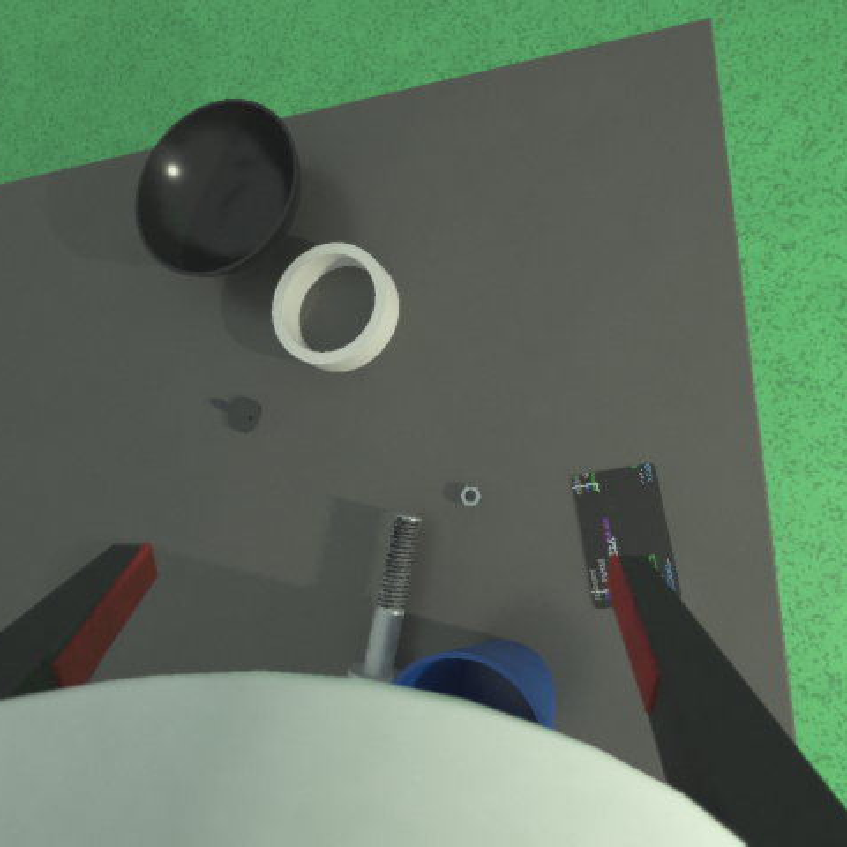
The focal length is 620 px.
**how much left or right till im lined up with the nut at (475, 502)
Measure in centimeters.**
2.0cm to the right

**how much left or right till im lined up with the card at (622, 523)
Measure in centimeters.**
11.4cm to the right

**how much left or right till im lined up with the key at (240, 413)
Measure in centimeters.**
16.2cm to the left

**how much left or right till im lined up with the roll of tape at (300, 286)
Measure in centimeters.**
11.4cm to the left

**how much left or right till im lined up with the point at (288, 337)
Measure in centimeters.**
11.8cm to the left

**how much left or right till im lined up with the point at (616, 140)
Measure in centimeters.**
12.2cm to the right

